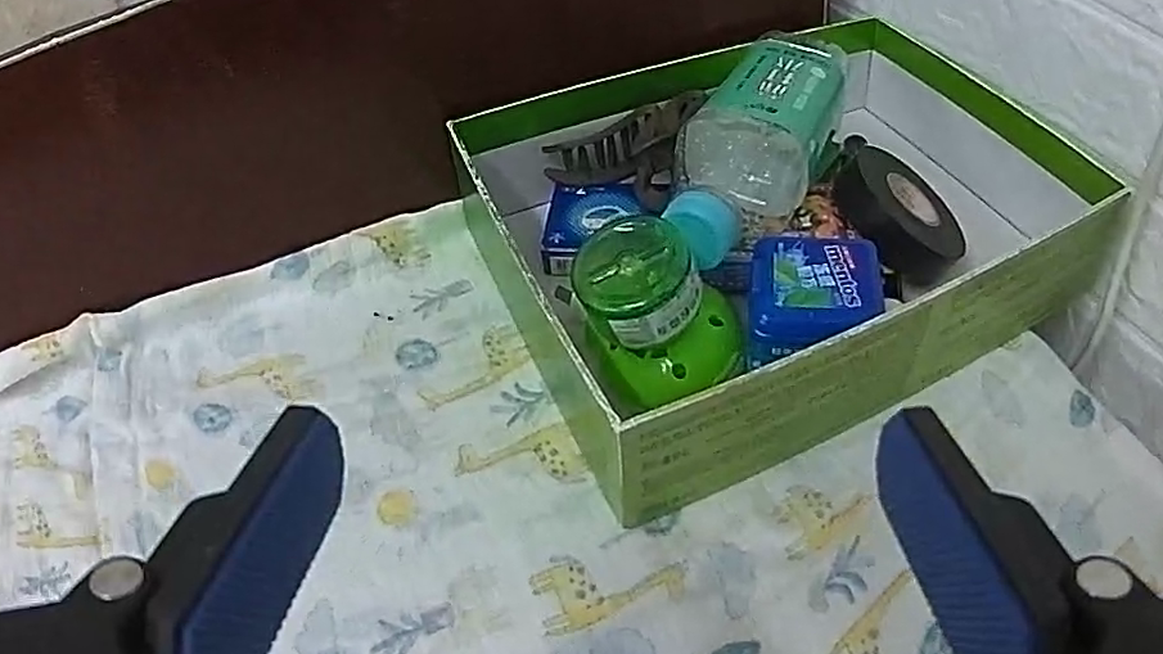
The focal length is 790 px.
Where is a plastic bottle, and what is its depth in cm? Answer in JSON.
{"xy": [761, 129], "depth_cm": 33.7}
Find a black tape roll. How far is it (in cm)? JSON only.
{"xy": [889, 204], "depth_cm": 35.2}
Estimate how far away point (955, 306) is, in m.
0.292
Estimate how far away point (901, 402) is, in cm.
32.4
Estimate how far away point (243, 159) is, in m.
0.349
